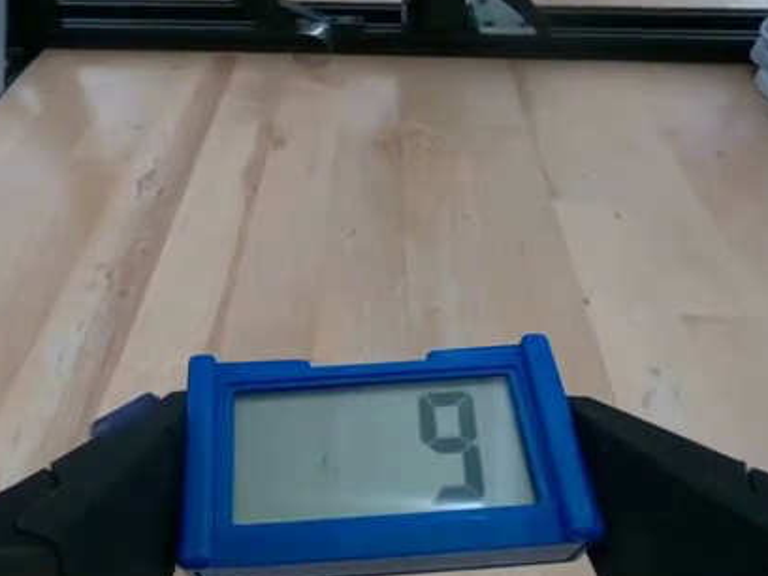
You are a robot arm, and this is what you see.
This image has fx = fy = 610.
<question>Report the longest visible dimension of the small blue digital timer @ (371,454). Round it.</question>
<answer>6 cm.</answer>
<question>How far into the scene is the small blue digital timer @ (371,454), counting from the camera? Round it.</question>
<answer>9 cm.</answer>
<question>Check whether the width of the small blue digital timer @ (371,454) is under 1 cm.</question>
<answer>No.</answer>
